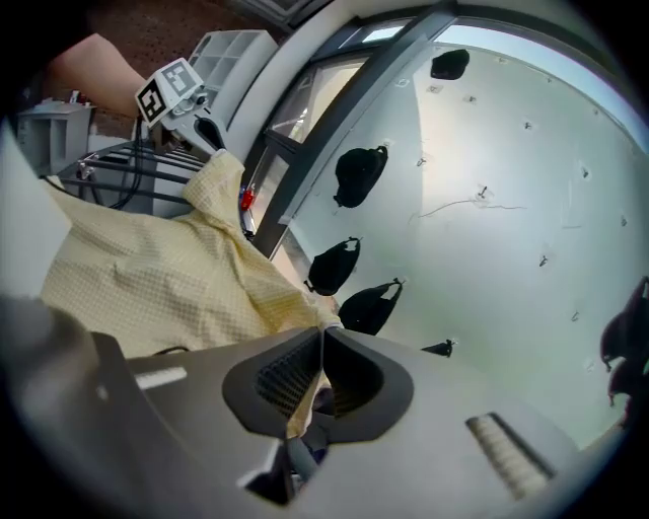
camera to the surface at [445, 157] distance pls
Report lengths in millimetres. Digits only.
319
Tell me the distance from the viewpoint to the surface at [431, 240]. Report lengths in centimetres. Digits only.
35.0
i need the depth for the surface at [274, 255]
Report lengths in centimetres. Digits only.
90.7
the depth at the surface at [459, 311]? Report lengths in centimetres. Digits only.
28.4
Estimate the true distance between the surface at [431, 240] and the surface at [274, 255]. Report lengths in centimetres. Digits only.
81.1
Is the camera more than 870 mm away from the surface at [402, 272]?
No.
